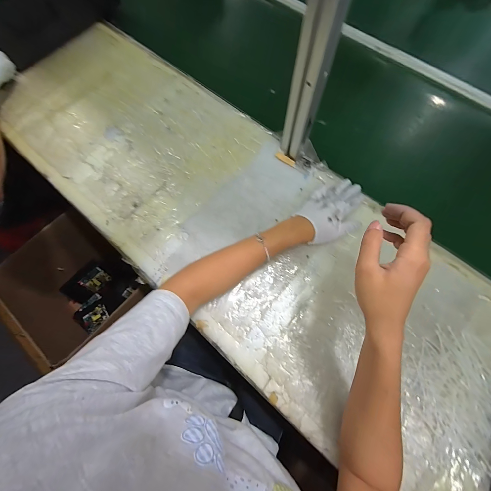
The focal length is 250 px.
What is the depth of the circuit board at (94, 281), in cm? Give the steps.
Opposite edges: (86, 289), (106, 272)
Physical size ≈ 12.3 cm
Size in the image = √((106 − 86)² + (289 − 272)²) = 26 px
Depth = focal length × physical size / size in the image = 250 × 12.3 / 26 = 118.3 cm
